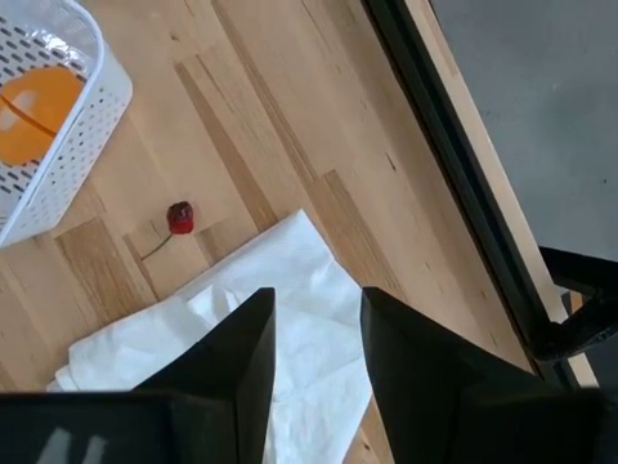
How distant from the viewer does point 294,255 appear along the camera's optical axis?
29.9 cm

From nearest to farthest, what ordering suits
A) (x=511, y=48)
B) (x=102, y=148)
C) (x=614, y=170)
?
(x=102, y=148) < (x=511, y=48) < (x=614, y=170)

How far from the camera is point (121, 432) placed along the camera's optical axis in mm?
34

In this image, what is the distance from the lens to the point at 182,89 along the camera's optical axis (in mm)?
290

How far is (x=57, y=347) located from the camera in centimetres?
29.5

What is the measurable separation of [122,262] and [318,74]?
0.197 meters

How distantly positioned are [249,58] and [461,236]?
0.672ft

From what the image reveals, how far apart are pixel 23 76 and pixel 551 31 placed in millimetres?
1349

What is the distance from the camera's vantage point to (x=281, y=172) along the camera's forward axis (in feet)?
0.997

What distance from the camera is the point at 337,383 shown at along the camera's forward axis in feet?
0.989

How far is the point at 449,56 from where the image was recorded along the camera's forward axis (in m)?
0.308

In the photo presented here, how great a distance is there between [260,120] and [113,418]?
0.283m

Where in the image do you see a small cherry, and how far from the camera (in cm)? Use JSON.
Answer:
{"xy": [180, 218], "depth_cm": 28.1}

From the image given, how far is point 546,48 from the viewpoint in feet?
3.908

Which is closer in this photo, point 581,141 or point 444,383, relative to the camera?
point 444,383

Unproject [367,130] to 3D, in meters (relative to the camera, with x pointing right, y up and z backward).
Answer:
(0.043, 0.074, -0.309)

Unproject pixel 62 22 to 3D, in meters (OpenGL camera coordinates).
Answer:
(-0.166, 0.141, -0.269)

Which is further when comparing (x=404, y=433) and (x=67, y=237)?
(x=67, y=237)
